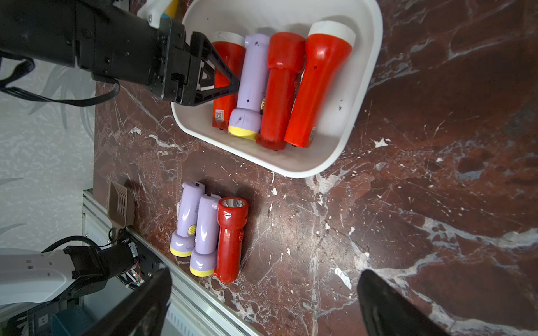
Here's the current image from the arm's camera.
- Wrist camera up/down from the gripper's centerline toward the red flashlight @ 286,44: up
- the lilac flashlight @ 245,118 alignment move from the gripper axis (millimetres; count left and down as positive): (23, -34)
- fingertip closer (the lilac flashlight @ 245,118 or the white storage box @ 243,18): lilac flashlight
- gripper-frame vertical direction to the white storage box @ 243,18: up
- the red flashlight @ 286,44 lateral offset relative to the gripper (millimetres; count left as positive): -25
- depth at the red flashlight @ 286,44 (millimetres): 207
